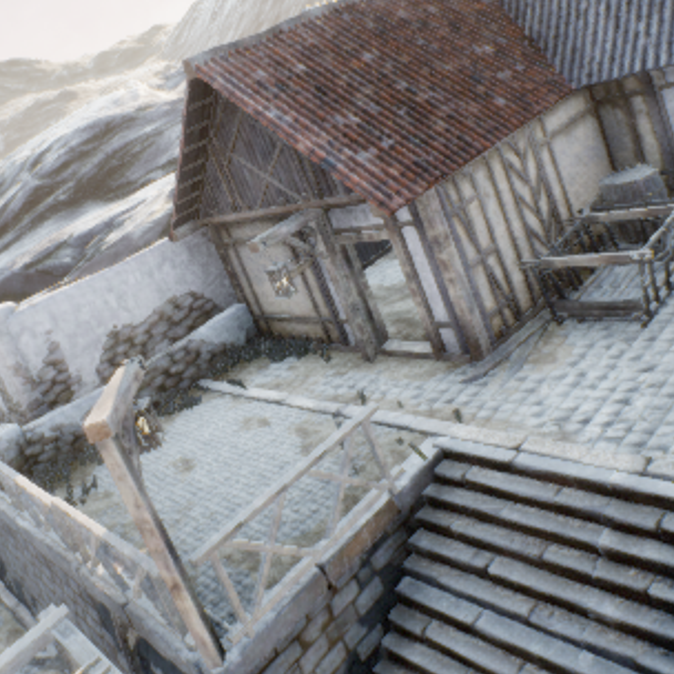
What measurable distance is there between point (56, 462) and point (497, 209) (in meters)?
9.26

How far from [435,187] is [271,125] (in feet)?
8.58

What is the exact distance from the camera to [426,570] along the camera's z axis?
9508mm

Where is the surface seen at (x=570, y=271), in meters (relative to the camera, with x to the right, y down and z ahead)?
(3.96, -1.26, 13.23)

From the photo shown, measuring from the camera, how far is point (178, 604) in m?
7.47

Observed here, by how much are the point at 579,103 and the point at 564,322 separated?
4.38 metres

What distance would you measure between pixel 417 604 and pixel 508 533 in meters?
1.43

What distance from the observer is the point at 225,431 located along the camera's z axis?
41.2ft

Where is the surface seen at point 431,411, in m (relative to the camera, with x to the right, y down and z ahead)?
(1.26, 0.99, 10.93)

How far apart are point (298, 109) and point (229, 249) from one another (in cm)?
457

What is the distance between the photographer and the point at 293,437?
1156cm

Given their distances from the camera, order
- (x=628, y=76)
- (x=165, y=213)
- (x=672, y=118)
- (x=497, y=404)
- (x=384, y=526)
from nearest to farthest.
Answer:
(x=384, y=526) → (x=497, y=404) → (x=628, y=76) → (x=672, y=118) → (x=165, y=213)

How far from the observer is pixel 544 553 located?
28.4 feet

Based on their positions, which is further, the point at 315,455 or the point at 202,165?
the point at 202,165

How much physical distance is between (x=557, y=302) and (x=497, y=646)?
5.29 meters

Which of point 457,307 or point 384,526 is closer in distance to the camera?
point 384,526

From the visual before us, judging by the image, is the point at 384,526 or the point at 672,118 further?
the point at 672,118

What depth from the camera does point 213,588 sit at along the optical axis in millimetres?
8943

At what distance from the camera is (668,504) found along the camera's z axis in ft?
26.5

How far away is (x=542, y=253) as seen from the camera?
1266cm

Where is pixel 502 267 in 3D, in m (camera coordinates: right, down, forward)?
(2.53, -1.21, 11.88)

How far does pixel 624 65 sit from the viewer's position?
12.4 meters

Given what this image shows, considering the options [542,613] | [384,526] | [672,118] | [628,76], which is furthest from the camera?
[672,118]
